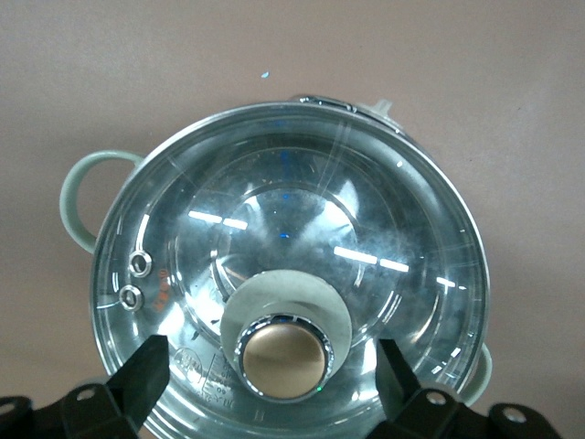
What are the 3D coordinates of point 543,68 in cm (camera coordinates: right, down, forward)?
(22.2, -13.9, 31.5)

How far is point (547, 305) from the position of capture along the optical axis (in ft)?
1.160

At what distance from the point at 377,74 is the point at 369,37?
0.032 meters

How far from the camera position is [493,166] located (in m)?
0.330

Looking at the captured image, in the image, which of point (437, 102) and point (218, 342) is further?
point (437, 102)

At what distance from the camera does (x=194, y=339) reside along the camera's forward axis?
0.222 meters

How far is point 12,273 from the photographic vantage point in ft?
1.129

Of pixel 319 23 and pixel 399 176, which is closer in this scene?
pixel 399 176

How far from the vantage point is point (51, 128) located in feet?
1.052

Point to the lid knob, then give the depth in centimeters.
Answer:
[282,355], 15.3 centimeters

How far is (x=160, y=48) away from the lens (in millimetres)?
309

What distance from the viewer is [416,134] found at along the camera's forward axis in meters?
0.323

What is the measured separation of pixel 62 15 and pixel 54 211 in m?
0.174

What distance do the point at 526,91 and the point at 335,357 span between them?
0.303 metres

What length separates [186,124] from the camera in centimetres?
32.1

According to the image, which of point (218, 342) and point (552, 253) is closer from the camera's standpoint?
point (218, 342)

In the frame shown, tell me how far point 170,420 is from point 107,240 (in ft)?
0.386

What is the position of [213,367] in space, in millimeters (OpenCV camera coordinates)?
(-51, 90, 221)
